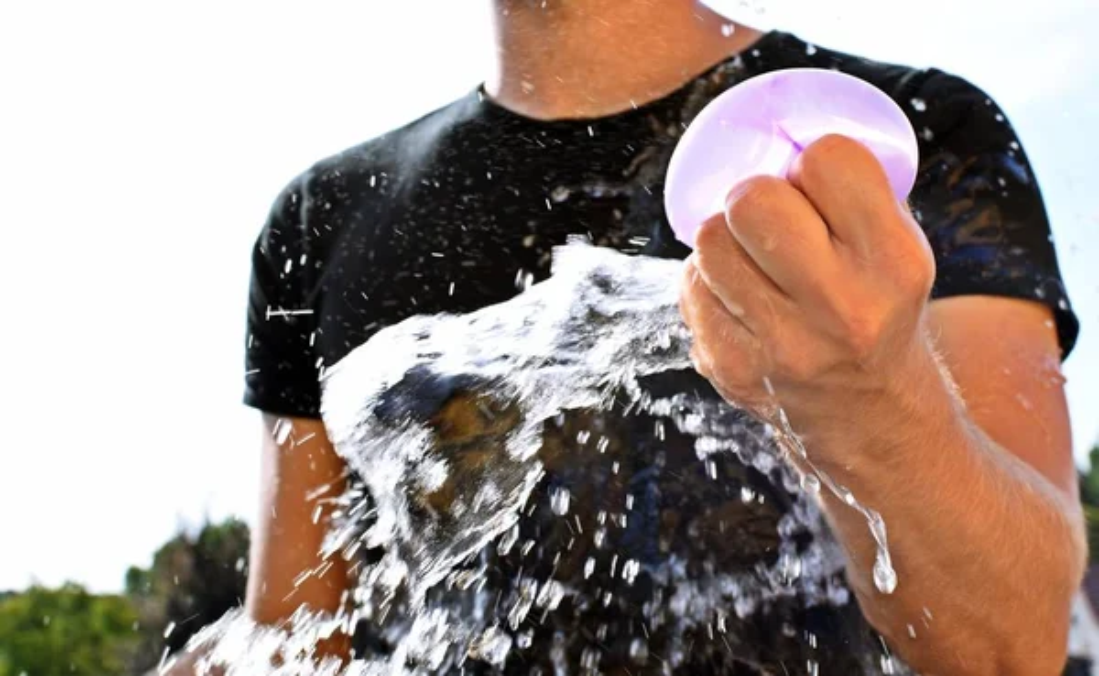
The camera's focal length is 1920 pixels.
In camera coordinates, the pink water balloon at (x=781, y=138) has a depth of 28.4 in.
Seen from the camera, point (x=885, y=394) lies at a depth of 29.4 in.
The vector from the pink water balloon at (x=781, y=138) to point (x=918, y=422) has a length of 5.2 in.
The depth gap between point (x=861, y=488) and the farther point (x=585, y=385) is 9.6 in.
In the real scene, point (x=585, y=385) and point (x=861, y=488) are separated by 10.6 in, point to point.
